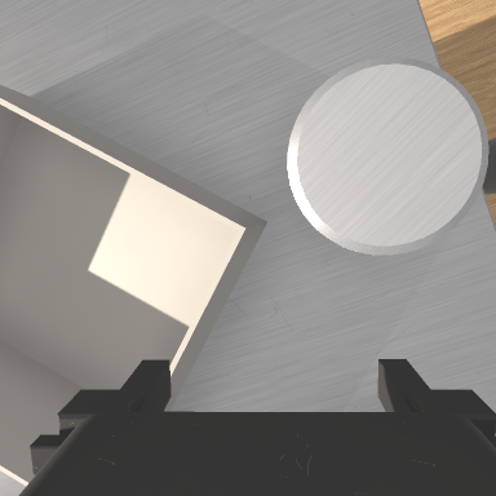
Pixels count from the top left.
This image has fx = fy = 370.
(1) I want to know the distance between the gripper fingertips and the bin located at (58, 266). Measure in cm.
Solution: Estimated at 21 cm.
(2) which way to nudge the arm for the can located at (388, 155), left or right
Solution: Right, no doubt.
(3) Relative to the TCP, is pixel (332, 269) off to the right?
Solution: Yes.
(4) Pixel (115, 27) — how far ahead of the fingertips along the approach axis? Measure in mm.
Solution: Pixel (115, 27) is 133 mm ahead.
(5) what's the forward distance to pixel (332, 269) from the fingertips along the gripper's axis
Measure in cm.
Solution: That'd be 11 cm.
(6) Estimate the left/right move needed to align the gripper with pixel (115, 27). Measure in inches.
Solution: 4 in to the left, approximately.
